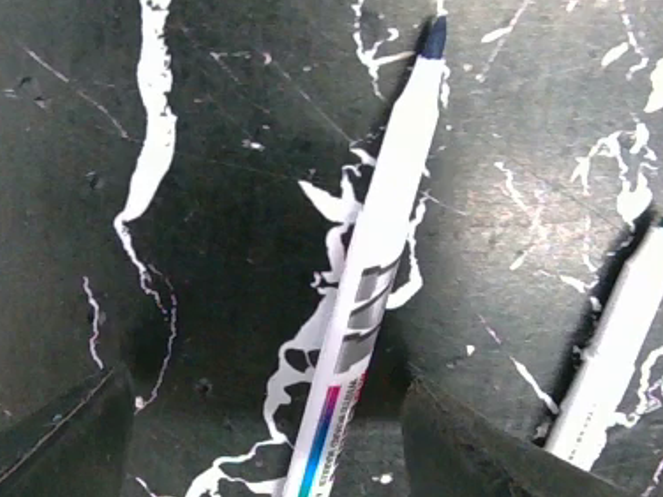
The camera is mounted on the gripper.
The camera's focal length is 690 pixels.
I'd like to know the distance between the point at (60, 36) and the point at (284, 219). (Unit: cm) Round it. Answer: The direct distance between the point at (60, 36) and the point at (284, 219) works out to 5 centimetres.
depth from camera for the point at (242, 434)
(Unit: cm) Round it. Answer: Relative to the camera, the point at (242, 434) sits at a depth of 16 centimetres.
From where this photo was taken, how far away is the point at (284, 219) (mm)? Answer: The point at (284, 219) has a depth from the camera of 137 millimetres.
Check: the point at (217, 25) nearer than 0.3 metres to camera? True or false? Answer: true
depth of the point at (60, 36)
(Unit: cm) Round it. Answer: The z-distance from the camera to the point at (60, 36) is 12 centimetres.
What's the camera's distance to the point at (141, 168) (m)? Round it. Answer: Looking through the camera, the point at (141, 168) is about 0.13 metres away.
